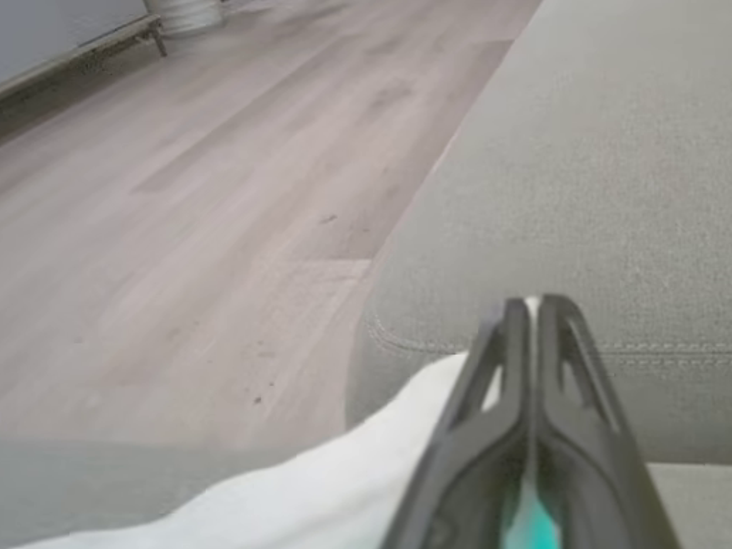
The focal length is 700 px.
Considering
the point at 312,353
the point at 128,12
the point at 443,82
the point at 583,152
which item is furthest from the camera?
the point at 128,12

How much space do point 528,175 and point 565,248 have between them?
0.101 meters

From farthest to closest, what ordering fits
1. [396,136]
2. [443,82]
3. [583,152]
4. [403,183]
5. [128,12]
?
[128,12], [443,82], [396,136], [403,183], [583,152]

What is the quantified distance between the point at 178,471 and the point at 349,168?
1244 millimetres

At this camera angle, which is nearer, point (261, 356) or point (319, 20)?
point (261, 356)

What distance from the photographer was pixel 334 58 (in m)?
2.348

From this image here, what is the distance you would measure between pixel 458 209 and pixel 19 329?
102.6 cm

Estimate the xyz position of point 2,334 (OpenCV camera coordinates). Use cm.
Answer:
(-58.8, 9.8, 131.0)

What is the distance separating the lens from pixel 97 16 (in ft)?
8.613

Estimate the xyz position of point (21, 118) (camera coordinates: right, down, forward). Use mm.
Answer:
(-1104, -514, 2571)

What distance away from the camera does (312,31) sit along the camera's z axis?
276.0 cm

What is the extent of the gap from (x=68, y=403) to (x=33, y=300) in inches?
14.77

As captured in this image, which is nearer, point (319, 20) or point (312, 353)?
point (312, 353)

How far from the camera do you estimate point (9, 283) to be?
1.475 metres

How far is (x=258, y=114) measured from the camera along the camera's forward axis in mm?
2008

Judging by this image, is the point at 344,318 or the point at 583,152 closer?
the point at 583,152

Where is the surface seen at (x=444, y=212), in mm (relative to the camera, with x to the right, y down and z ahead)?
(57, -45, 507)

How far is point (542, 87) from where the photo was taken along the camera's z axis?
647mm

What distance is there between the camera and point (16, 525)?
32.2cm

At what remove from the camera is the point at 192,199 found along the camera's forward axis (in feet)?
5.236

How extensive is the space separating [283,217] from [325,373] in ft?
1.688

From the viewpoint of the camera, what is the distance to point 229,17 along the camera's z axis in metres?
3.374

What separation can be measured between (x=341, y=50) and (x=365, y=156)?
956 mm
